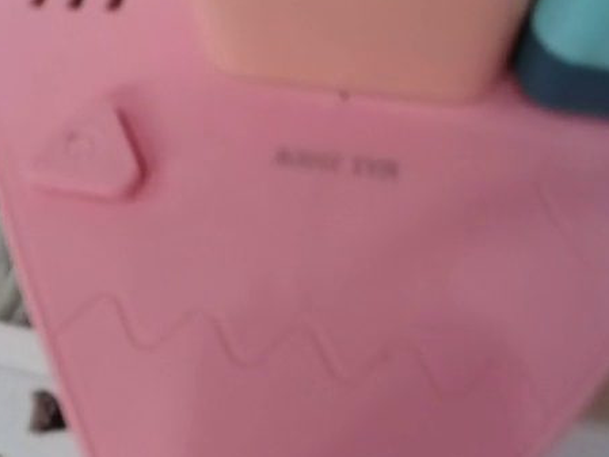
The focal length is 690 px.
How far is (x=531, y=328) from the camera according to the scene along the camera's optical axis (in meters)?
0.09

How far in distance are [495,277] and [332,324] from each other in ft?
0.07

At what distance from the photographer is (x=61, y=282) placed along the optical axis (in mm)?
87

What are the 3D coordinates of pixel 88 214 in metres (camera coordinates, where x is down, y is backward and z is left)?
(-0.002, -0.091, 0.029)

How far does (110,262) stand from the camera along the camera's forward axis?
0.291 feet

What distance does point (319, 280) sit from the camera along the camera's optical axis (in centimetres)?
8.8

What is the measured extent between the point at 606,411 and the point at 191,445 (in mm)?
97

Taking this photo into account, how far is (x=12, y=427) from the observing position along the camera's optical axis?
4.32 inches

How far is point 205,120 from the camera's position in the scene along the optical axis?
0.10 metres

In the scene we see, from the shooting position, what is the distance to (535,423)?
0.08 meters

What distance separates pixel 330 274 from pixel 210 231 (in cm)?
1.7

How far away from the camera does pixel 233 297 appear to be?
8.8 centimetres

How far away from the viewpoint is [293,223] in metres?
0.09

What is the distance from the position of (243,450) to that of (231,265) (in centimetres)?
2.4

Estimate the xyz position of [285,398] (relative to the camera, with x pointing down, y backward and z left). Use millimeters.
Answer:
(21, -83, 2)

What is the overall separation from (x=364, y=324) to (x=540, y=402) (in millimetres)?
24

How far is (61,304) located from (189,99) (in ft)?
0.11

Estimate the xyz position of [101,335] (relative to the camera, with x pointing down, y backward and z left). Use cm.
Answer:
(1.4, -8.5, 2.6)
